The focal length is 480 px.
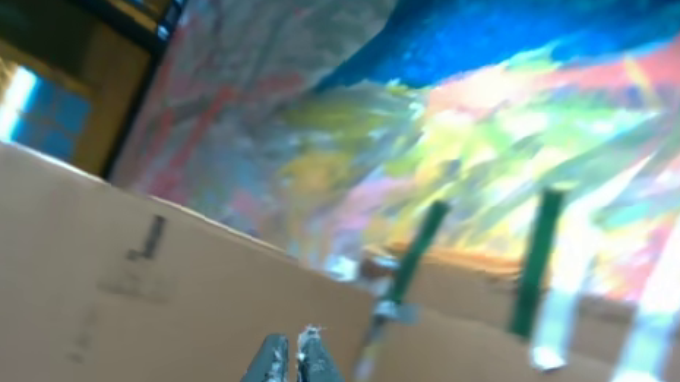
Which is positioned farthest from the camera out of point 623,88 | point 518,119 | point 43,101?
point 43,101

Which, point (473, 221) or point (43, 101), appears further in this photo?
point (43, 101)

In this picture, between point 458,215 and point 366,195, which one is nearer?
point 458,215

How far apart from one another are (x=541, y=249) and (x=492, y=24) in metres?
0.65

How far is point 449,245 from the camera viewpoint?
1.14 metres

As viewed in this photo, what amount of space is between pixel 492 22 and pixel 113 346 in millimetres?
1204

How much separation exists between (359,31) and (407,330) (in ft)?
3.38

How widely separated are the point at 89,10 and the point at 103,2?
88mm

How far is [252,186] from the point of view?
5.502ft

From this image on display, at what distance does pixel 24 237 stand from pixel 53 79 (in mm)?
2082

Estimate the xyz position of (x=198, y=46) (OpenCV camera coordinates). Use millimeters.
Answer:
(-724, -738, 2364)

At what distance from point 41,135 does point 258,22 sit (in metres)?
1.22

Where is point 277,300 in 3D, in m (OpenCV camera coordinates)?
(-0.119, 0.205, 0.884)

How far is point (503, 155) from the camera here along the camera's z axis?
115.3cm

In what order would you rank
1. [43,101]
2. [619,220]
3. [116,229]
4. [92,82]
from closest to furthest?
[116,229] → [619,220] → [43,101] → [92,82]

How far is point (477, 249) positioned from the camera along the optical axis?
109.7 centimetres

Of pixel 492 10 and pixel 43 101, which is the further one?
pixel 43 101

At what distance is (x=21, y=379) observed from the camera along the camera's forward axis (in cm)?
56.2

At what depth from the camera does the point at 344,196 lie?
55.10 inches

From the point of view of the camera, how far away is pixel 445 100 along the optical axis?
4.333 ft

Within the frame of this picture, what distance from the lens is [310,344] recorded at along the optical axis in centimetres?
8.7

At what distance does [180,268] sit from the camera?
0.72 metres

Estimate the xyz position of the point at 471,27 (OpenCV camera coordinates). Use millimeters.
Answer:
(365, -458, 1358)
